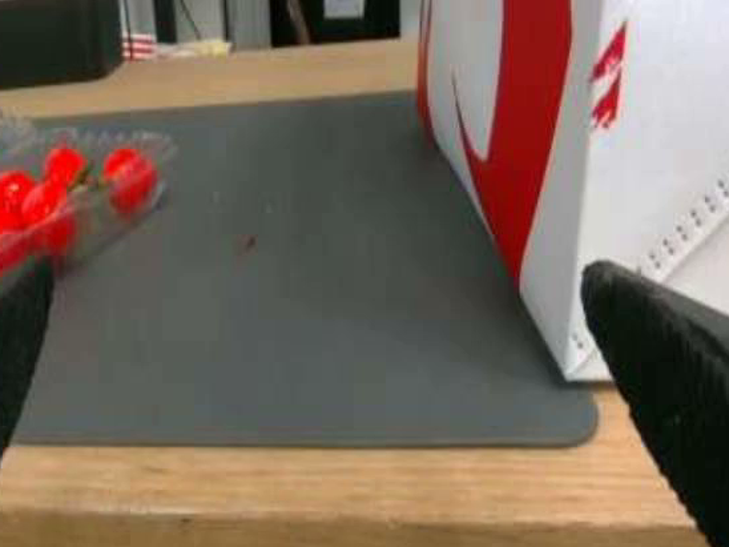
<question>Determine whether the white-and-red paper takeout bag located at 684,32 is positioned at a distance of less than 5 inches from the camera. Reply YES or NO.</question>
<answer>NO</answer>
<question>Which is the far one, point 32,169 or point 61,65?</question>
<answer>point 61,65</answer>
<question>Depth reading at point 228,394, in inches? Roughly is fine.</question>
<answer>9 inches</answer>
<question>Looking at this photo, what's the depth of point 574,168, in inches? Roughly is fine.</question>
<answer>8 inches</answer>
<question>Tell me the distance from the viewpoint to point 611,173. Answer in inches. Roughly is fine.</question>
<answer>8 inches</answer>
